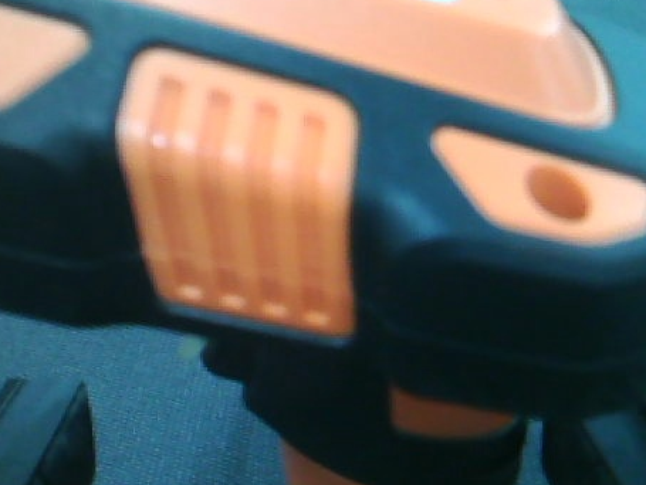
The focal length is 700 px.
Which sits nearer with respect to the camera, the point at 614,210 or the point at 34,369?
the point at 614,210

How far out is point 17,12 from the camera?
0.062 meters

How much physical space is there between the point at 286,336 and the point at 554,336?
25 mm

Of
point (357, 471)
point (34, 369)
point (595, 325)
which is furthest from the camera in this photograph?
point (34, 369)

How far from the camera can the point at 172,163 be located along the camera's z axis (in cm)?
6.1

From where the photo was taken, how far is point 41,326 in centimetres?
28.1

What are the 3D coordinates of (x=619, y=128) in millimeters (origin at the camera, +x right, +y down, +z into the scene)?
(31, -12, 75)

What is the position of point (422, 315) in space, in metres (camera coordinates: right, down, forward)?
(0.009, 0.007, 0.066)

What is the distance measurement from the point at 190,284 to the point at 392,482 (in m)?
0.047

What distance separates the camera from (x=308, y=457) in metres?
0.105

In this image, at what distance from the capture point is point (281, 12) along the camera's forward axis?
0.070 meters

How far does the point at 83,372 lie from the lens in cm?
26.2

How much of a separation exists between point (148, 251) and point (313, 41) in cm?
2.7

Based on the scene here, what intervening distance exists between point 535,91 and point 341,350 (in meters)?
0.034

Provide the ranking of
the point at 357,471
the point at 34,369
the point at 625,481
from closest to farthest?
the point at 625,481, the point at 357,471, the point at 34,369

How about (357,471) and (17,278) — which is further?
(357,471)

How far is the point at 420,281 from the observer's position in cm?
6.5

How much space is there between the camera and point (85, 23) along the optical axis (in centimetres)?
6.3

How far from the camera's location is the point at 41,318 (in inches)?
2.70

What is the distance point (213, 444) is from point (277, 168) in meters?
0.193

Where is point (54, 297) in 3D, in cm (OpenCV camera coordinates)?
(-2.5, 0.5, 6.7)
